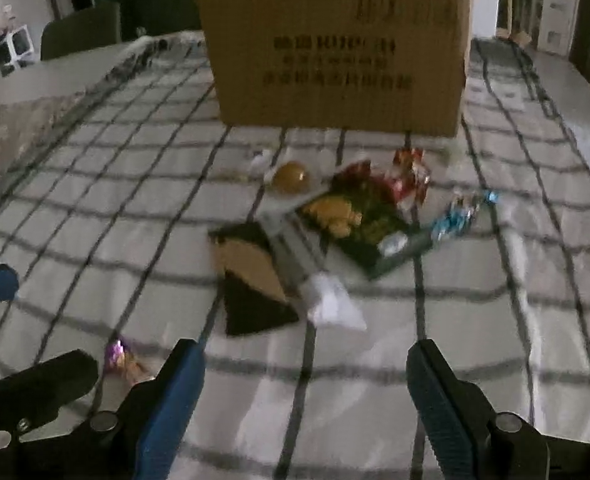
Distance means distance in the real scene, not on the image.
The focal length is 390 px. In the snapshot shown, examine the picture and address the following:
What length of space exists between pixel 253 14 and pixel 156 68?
0.37 metres

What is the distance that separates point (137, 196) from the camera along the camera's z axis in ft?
1.05

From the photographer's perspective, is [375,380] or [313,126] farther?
[313,126]

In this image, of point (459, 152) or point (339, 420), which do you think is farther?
point (459, 152)

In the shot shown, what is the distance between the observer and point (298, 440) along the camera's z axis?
167 mm

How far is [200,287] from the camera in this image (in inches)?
9.50

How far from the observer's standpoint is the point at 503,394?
0.536ft

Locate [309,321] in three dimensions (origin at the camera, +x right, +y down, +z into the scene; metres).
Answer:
(0.008, 0.046, 0.214)

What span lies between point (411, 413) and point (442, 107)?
25.9 cm

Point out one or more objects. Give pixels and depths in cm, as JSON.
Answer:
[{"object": "black packet", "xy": [252, 276], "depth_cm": 22.9}, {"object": "green chip bag", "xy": [365, 220], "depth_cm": 25.3}, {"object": "cardboard box", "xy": [336, 47], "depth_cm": 29.7}]

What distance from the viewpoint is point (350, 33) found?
28.4 centimetres

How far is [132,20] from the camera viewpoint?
1684 mm

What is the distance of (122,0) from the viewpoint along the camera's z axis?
1.60 meters

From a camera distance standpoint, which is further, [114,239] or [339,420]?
[114,239]

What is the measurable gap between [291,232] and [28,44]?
8.094 ft

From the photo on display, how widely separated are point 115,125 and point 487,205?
0.43 m

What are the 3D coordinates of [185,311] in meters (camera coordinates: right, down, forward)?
(-0.068, 0.044, 0.229)

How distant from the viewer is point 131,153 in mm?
378
